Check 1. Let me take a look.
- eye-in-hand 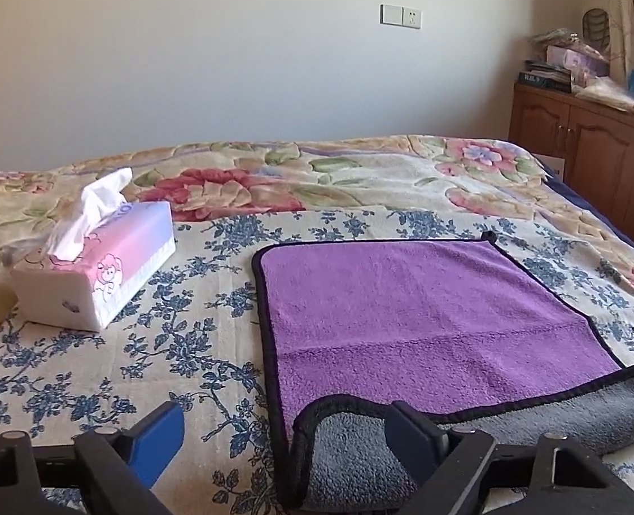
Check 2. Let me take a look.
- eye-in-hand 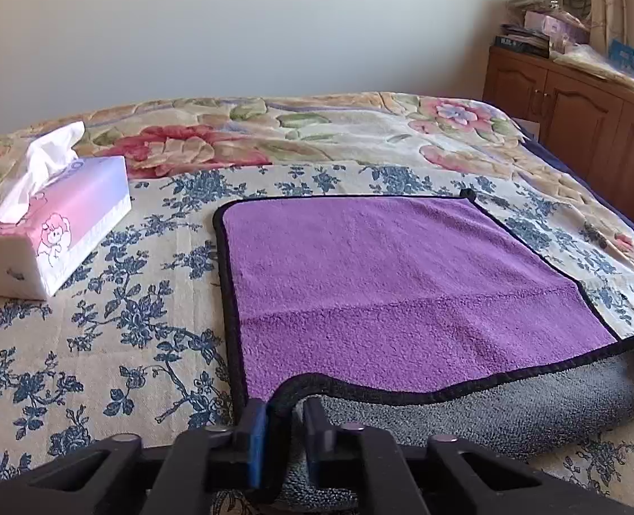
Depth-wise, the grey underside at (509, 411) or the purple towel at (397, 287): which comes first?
the grey underside

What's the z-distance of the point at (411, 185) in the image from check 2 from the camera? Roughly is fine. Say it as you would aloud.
four hundred sixty-seven millimetres

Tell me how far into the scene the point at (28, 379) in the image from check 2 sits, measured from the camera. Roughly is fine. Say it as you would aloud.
one hundred eighty millimetres

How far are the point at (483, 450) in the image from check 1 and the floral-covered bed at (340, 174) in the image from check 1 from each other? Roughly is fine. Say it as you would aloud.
six hundred eighty-six millimetres

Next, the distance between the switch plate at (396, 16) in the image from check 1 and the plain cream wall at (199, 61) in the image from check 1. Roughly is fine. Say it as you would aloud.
seven hundred fifty millimetres

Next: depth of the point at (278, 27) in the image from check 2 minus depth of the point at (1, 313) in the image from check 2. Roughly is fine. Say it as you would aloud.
one thousand one hundred twenty-one millimetres

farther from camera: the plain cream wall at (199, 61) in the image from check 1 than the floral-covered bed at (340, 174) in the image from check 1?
yes

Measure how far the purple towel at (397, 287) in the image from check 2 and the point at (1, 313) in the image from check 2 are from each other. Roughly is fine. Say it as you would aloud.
two hundred seventy millimetres

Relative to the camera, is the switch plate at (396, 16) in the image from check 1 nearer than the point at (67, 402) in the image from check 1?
no

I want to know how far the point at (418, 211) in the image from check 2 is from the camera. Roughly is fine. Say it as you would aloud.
three hundred ninety millimetres

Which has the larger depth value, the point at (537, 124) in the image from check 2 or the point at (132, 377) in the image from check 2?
the point at (537, 124) in the image from check 2

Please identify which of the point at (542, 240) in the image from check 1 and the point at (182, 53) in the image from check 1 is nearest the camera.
the point at (542, 240) in the image from check 1

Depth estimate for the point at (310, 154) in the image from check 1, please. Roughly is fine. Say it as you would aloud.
eight hundred seven millimetres

